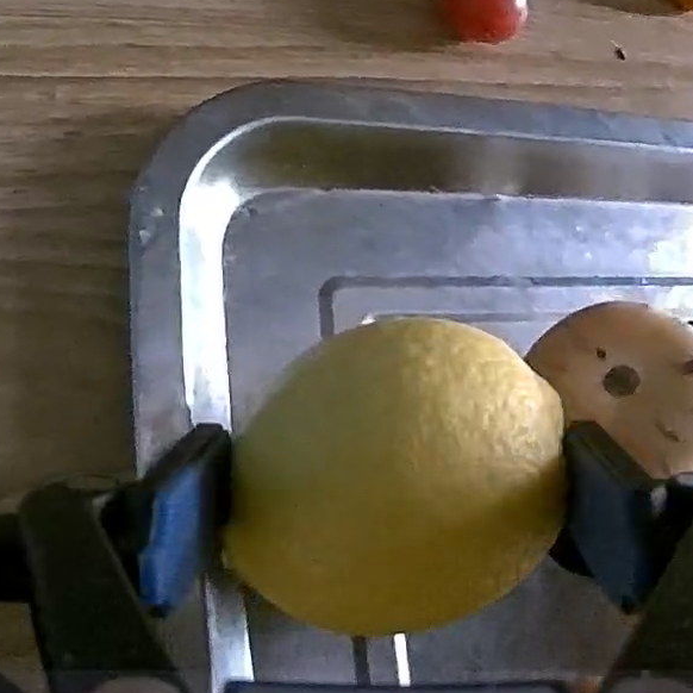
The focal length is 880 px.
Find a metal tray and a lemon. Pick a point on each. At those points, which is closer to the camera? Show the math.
Metal tray: pixel (298, 212), depth ≈ 20.3 cm
Lemon: pixel (397, 475), depth ≈ 12.7 cm
Depths: 12.7 < 20.3
Answer: lemon
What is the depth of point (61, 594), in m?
0.073
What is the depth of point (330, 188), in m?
0.208
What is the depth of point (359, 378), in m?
0.136
